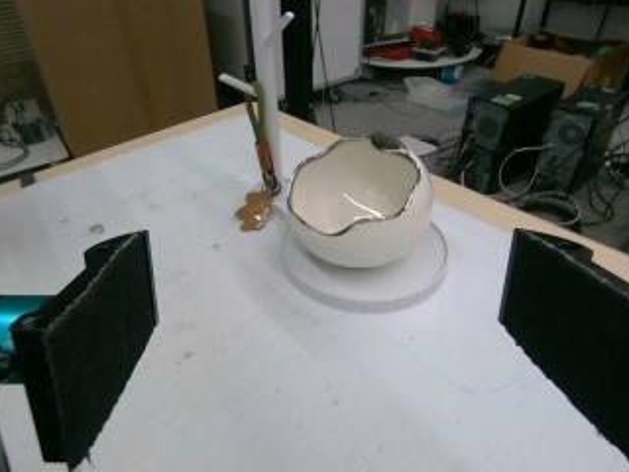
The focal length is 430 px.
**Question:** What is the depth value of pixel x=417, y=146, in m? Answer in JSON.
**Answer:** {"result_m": 1.764}

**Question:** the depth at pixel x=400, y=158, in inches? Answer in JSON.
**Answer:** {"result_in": 15.4}

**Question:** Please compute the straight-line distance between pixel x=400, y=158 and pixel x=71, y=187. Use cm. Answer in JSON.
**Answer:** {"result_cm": 45.1}

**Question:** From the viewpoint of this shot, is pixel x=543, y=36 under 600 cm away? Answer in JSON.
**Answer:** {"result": true}

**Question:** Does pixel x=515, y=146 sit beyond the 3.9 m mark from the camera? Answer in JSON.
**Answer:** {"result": false}

